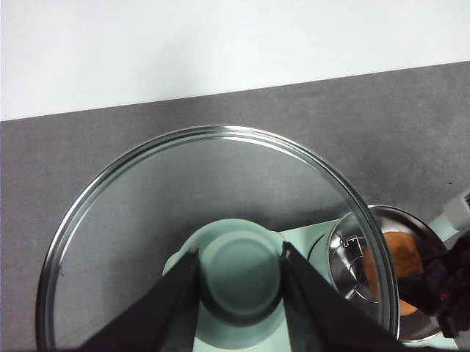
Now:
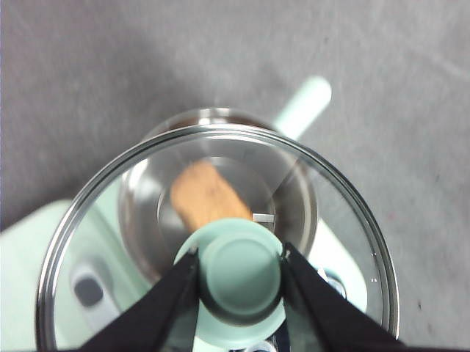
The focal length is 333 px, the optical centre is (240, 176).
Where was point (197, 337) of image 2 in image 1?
moved
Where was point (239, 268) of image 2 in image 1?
moved
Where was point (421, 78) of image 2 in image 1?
out of view
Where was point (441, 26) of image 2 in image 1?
out of view
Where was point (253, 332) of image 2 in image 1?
moved
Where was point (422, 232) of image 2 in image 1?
out of view
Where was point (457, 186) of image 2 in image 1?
out of view
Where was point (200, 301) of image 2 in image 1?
moved
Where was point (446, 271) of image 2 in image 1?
out of view
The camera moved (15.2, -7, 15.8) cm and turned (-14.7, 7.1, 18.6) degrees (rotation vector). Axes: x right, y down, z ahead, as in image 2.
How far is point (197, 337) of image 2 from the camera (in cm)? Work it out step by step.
Match in image 1: it moved, so can't triangulate
Depth ≈ 11.7 cm
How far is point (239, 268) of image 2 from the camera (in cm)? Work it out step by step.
Match in image 1: it moved, so can't triangulate
Depth ≈ 10.6 cm
